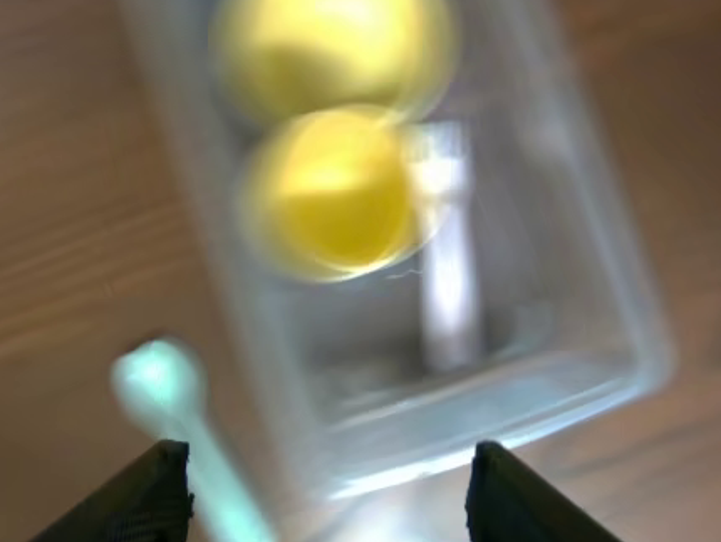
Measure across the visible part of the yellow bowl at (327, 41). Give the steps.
Real size: about 16.6 cm
Edges: (213, 48), (455, 48)
Apparent size = 455 - 213 = 242 px
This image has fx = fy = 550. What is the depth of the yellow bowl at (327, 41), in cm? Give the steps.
Depth = focal length * real size / apparent size = 550 * 16.6 / 242 = 37.7 cm
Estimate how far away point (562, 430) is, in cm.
35.8
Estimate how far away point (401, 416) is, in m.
0.361
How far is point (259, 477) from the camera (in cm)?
36.2
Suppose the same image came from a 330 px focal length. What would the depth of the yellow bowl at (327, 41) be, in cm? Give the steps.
Depth = focal length * real size / apparent size = 330 * 16.6 / 242 = 22.6 cm
